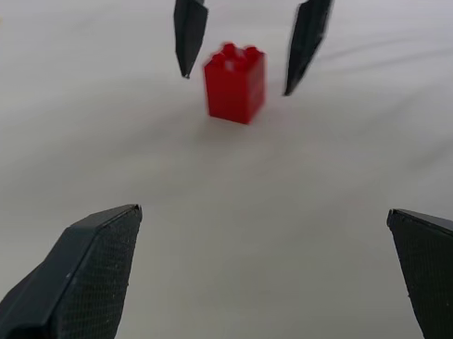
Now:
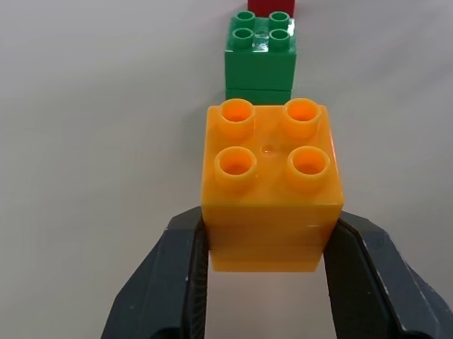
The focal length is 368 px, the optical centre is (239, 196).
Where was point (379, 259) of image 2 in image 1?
on the gripper
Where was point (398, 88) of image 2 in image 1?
[326, 209]
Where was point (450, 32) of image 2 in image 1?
[420, 154]
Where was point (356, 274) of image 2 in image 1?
on the gripper
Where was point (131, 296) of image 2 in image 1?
on the gripper
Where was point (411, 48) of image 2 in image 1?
[366, 166]
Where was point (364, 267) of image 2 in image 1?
on the gripper
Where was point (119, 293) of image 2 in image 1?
on the gripper
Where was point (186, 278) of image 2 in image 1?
on the gripper
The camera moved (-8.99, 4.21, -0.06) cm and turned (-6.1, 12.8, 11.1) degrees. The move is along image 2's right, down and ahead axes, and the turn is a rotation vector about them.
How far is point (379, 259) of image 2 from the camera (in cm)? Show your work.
Match in image 1: it moves with the camera, so can't triangulate
Estimated depth ~ 7.1 cm
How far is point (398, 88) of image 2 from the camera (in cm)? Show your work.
Match in image 1: (326, 209)
Lens distortion: small
Without the rotation = (326, 209) rotated by (6.1, -12.8, -11.1) degrees = (240, 161)
Disparity in x = 240 - 398 = -158 px
Pixels from centre = 240 - 239 = 1 px
Depth = (focal length * move right - pixels from centre * move ahead) / disparity = (368 * (-8.99) - 1 * (-0.06)) / (-158) = (-3308.32 - (-0.06)) / (-158) = -3308.26 / (-158) = 20.9 cm
